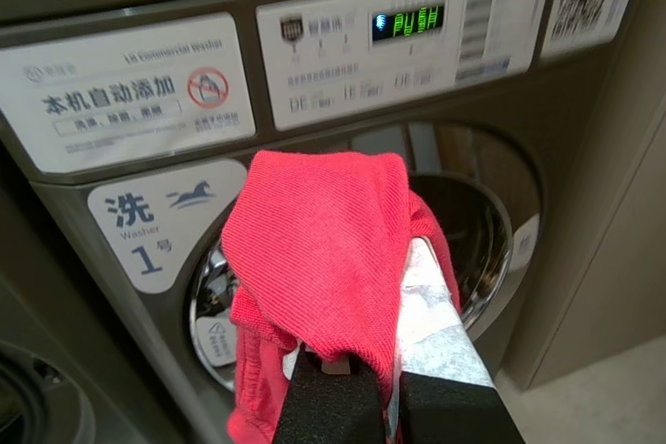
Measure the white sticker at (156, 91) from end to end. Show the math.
Real size ≈ 19.2 cm
Opposite edges: (3, 114), (245, 78)
Apparent size = √((245 - 3)² + (114 - 78)²) = 245 px
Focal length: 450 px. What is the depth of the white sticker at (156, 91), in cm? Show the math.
Depth = focal length × real size / apparent size = 450 × 19.2 / 245 = 35.3 cm
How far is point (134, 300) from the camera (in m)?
0.516
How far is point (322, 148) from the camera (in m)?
0.450
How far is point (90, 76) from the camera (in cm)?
34.4
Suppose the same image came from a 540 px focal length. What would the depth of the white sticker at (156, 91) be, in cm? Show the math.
Depth = focal length × real size / apparent size = 540 × 19.2 / 245 = 42.3 cm
